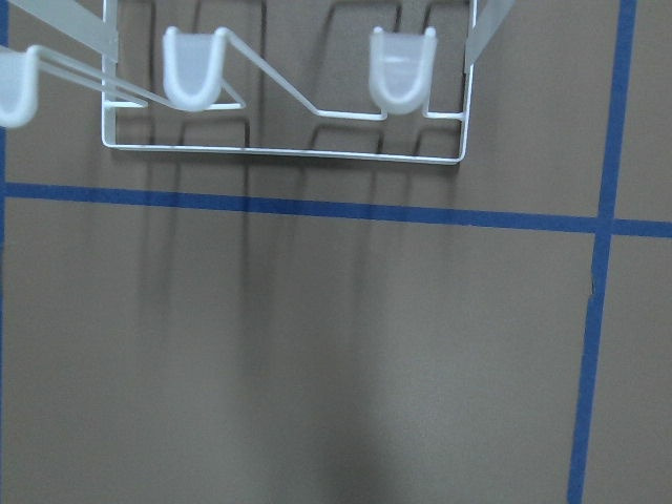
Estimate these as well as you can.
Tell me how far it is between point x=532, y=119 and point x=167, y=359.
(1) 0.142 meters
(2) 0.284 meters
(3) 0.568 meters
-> (2)
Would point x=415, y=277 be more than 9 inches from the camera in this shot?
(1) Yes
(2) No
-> (1)
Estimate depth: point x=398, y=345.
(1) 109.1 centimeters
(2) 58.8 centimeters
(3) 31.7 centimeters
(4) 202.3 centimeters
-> (3)
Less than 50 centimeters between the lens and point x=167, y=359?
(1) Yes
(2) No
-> (1)
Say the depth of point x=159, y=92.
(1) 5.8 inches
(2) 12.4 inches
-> (2)
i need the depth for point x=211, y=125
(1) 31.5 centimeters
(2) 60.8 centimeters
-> (1)
